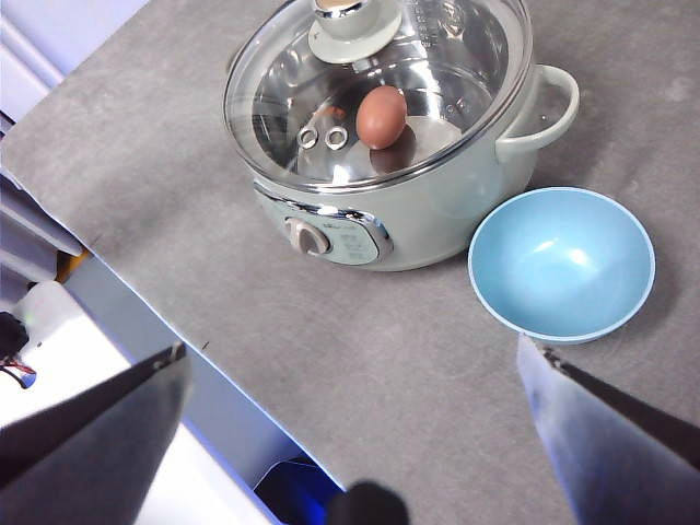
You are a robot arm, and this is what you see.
**Question:** open gripper how much for the brown egg at pixel (380, 123) (mm)? Answer in JSON.
**Answer:** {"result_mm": 50}

